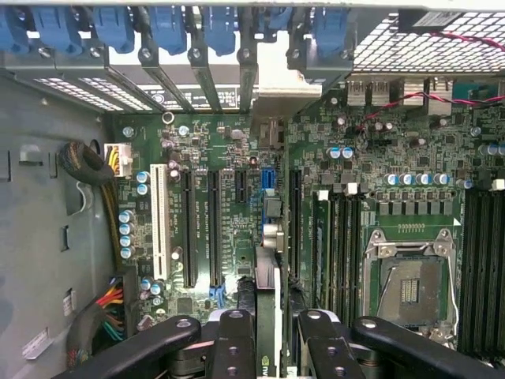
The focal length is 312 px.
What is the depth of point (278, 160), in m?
0.239
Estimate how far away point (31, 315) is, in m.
0.151
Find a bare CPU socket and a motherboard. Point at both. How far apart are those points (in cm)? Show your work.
Bare CPU socket: pixel (410, 288), depth ≈ 25.1 cm
Motherboard: pixel (213, 157), depth ≈ 23.8 cm
Difference across the image ≈ 19.0 cm
Depth difference = 25.1 - 23.8 = 1.3 cm
Total distance = sqrt(difference across the image^2 + depth difference^2) = sqrt(19.0^2 + 1.3^2) = 19.0 cm
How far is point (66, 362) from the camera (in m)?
0.177
